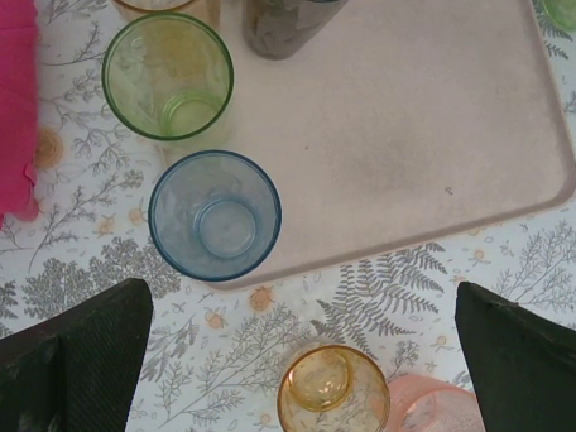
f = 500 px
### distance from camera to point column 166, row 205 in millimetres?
338 mm

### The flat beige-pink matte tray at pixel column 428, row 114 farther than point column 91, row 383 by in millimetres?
367 mm

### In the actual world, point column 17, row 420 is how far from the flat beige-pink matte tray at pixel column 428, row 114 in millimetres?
453 mm

